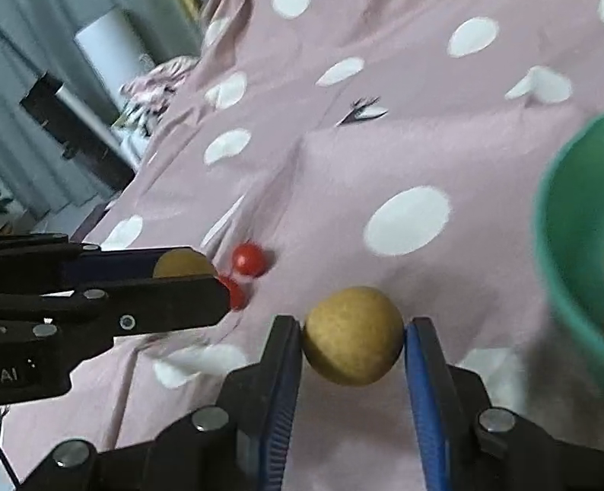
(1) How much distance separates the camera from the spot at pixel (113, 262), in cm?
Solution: I'd estimate 17.8 cm.
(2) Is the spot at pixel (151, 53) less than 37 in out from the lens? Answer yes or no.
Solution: no
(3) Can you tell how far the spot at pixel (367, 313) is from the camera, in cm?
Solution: It's about 11.7 cm away.
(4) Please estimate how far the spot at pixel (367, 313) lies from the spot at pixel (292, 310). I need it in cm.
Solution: Around 23.1 cm.
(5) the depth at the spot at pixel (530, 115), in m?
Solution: The depth is 0.321 m.
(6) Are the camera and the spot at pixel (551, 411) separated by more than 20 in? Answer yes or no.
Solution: no
